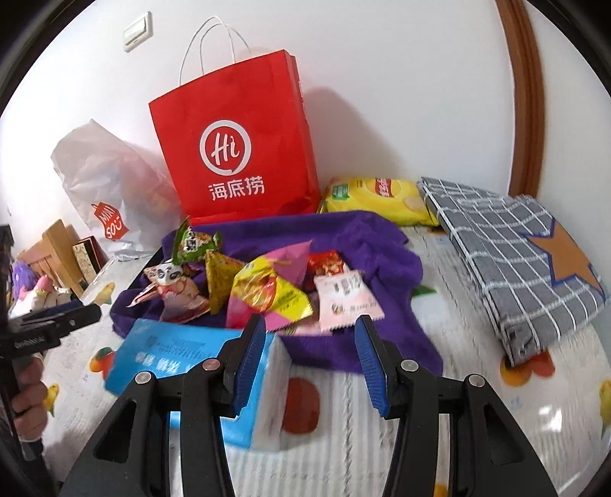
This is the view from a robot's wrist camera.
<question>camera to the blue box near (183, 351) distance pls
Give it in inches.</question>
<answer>Around 5.8 inches</answer>
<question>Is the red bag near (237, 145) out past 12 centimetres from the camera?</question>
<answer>Yep</answer>
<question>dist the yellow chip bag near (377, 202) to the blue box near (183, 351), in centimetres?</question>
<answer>Around 31.4 centimetres</answer>
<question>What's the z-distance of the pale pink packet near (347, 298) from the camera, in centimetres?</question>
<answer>Around 19.0 centimetres</answer>
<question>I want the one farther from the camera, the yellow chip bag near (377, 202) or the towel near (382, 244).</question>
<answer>The yellow chip bag</answer>
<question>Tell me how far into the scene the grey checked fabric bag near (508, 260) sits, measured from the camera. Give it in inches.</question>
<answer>Around 8.5 inches</answer>
